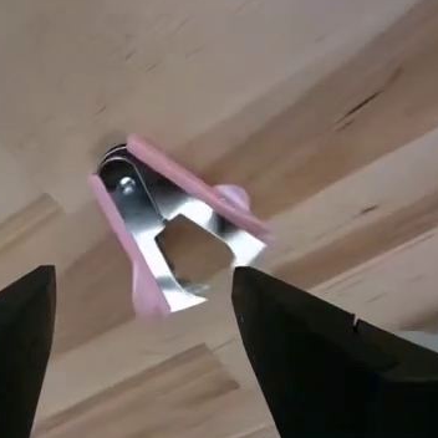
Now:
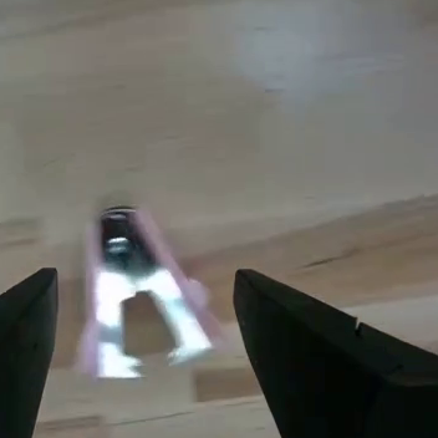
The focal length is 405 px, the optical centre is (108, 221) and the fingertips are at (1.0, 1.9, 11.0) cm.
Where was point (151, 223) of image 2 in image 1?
[147, 151]
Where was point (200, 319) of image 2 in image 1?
[243, 224]
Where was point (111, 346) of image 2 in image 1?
[166, 282]
